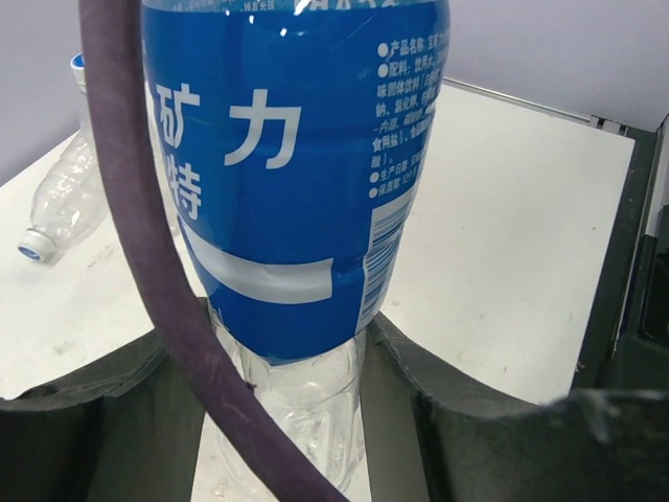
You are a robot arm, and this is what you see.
line length the point at [505, 247] to the label near [299, 167]: 493 mm
distance camera to the point at [651, 84]: 664 mm
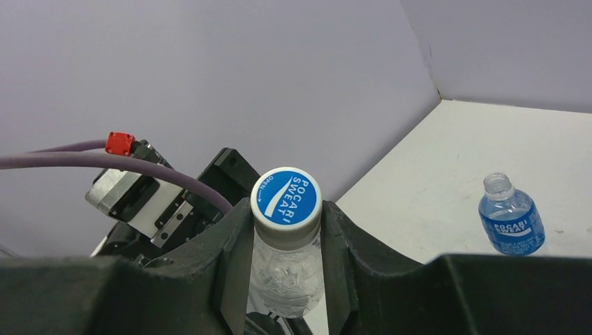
line length the point at [290, 269] to the blue-and-white round screw cap near [285, 197]: 51 mm
distance camera to the blue-and-white round screw cap near [285, 197]: 125 mm
